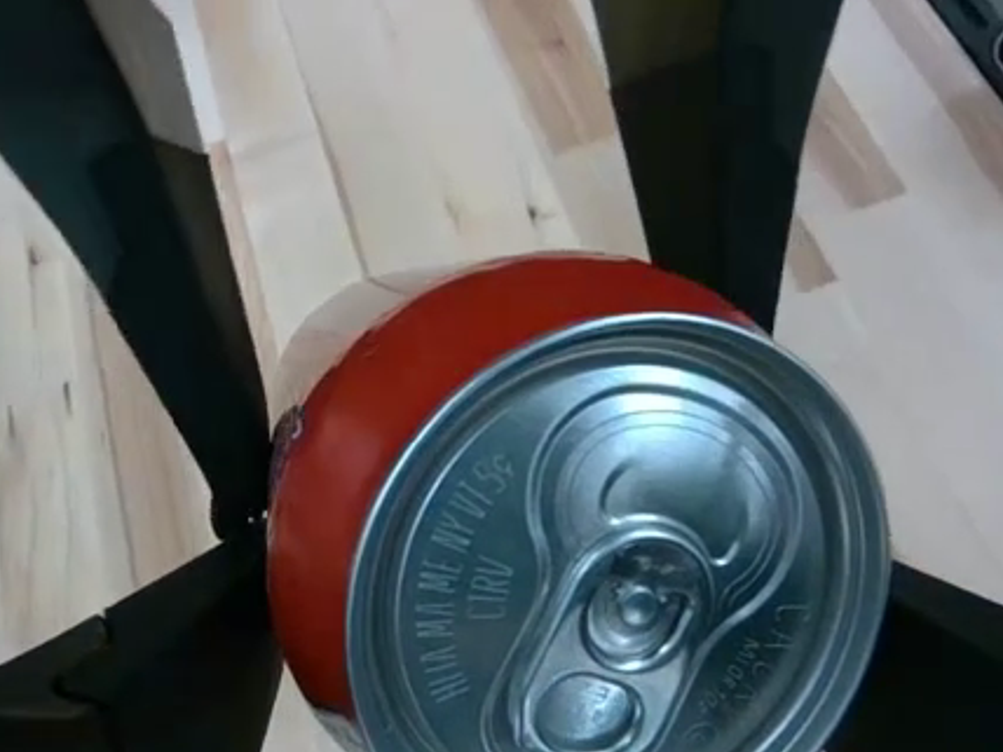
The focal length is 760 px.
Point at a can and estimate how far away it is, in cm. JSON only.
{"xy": [582, 554], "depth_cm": 7.3}
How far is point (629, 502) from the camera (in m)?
0.073
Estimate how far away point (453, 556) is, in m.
0.072
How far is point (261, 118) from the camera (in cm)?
38.2
